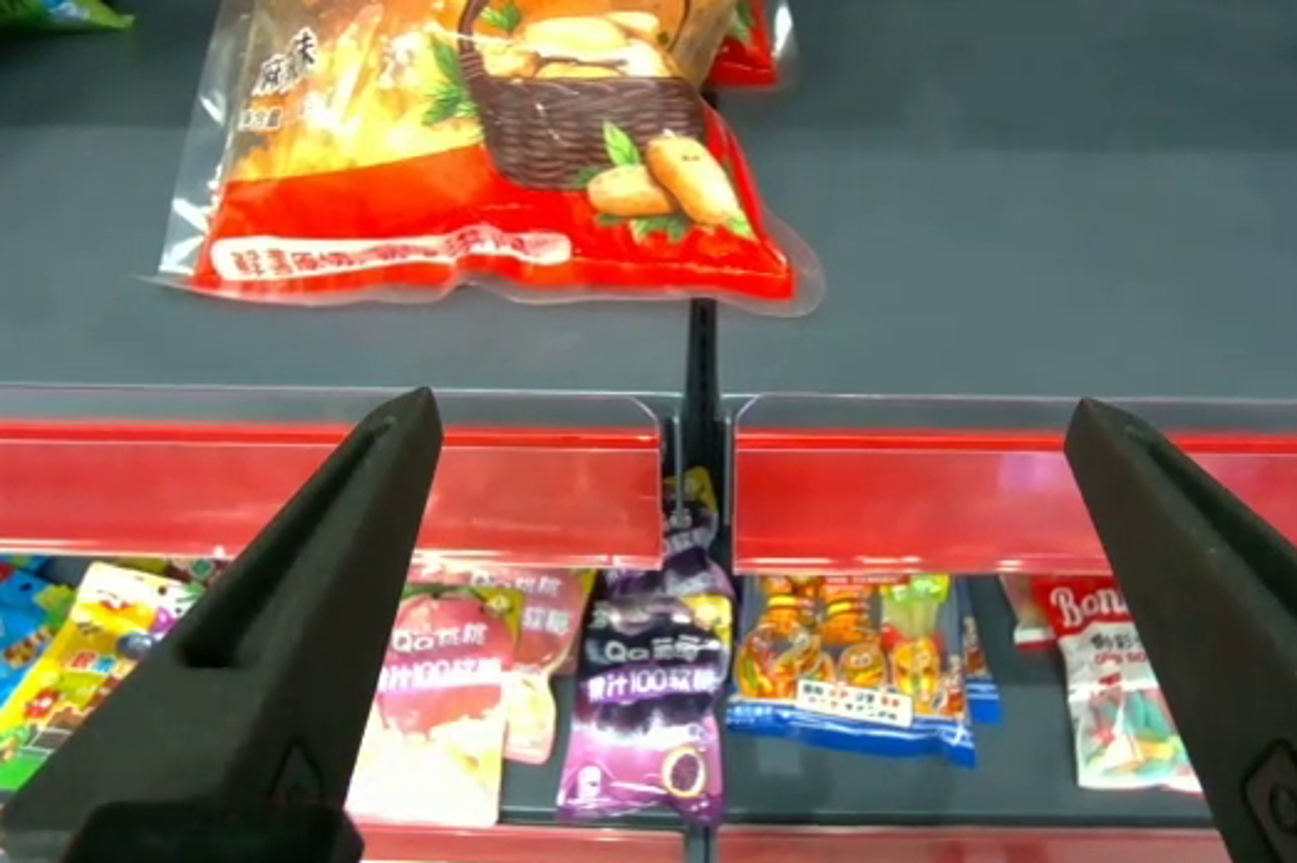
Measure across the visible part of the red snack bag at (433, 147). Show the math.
True span ≈ 15.7 cm
Endpoints: (189, 143), (740, 154)
Apparent span = √((740 − 189)² + (154 − 143)²) = 551 px
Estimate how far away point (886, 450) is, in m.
0.186
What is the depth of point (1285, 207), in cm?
24.0
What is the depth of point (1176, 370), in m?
0.196
